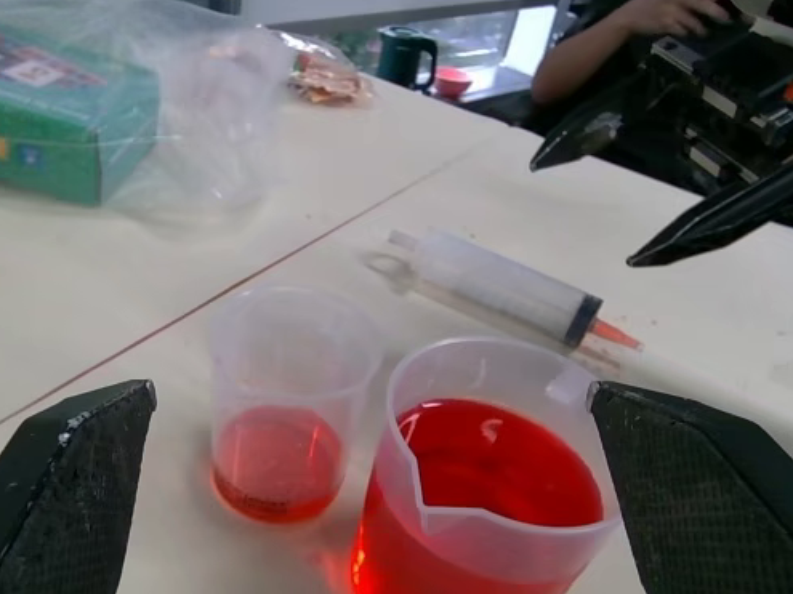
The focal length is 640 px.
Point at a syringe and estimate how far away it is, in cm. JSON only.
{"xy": [446, 261], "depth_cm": 45.6}
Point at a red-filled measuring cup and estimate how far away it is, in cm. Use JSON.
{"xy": [446, 565], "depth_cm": 20.0}
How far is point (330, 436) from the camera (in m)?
0.264
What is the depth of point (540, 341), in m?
0.415
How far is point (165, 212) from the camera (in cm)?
47.9
